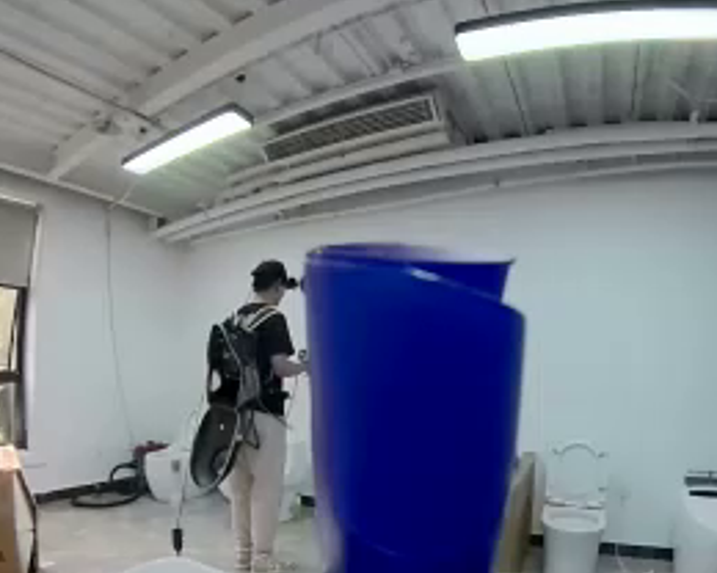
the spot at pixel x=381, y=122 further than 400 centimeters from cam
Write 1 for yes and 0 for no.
0
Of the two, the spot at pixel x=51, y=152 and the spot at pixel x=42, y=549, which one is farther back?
The spot at pixel x=51, y=152
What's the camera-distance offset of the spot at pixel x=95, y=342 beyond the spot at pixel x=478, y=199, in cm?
55 centimeters
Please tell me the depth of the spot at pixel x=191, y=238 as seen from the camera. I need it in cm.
448 centimeters
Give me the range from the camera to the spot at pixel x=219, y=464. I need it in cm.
197 centimeters
